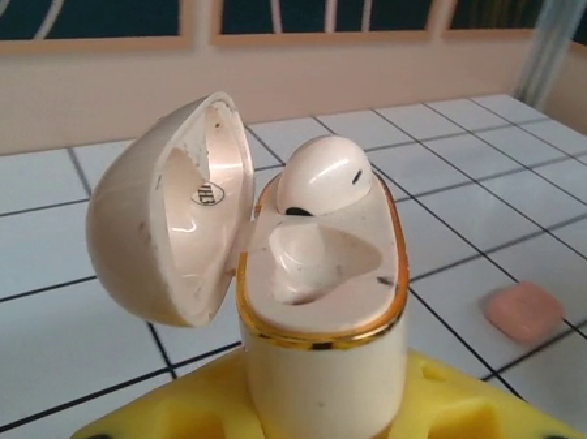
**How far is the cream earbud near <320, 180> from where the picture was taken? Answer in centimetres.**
8.0

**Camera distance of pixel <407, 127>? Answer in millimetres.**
690

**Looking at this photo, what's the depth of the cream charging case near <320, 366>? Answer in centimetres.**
6.0

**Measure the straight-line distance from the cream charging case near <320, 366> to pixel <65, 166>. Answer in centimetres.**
49.9

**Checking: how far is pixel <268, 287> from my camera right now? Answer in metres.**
0.066

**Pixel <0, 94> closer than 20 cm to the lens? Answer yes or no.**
no

